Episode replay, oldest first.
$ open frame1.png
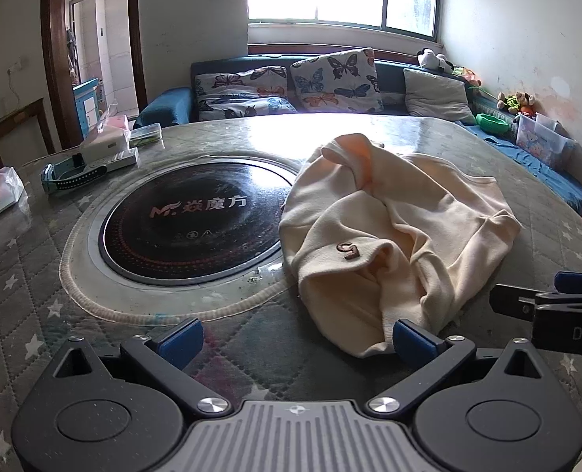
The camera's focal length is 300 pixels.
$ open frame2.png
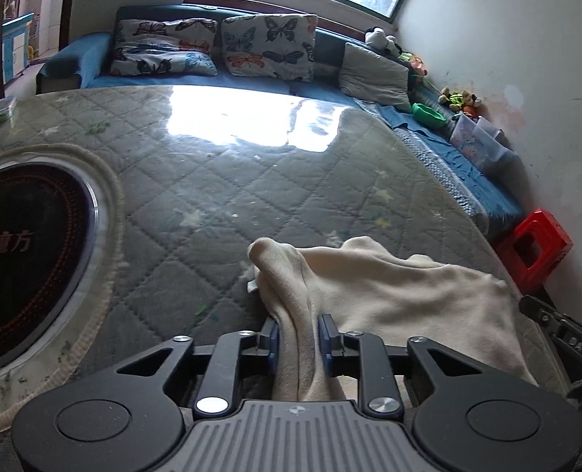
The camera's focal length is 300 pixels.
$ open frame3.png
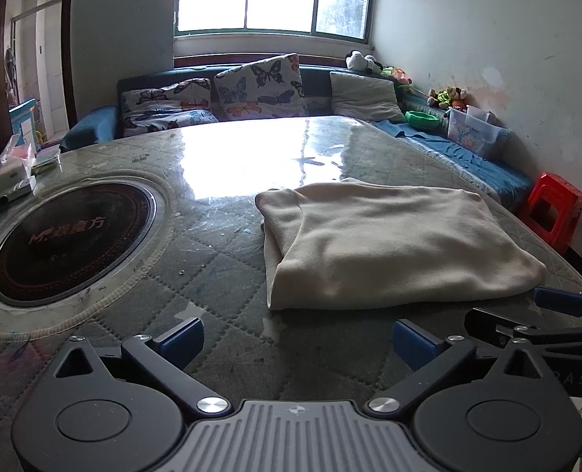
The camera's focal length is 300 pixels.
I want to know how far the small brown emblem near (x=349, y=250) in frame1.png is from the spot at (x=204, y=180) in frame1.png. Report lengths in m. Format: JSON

{"estimate_m": 0.244}

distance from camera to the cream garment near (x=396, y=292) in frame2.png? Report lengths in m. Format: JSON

{"estimate_m": 0.217}

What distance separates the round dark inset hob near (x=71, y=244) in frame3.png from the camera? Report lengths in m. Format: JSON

{"estimate_m": 0.262}

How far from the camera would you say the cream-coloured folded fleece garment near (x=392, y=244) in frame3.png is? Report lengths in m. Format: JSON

{"estimate_m": 0.230}

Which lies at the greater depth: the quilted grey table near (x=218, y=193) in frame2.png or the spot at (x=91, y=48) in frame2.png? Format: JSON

{"estimate": "spot at (x=91, y=48) in frame2.png"}

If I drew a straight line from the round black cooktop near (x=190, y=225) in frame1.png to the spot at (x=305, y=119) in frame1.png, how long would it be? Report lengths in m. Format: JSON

{"estimate_m": 0.385}

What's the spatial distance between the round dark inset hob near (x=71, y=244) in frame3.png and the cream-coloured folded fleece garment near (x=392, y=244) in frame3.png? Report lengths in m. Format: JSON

{"estimate_m": 0.327}

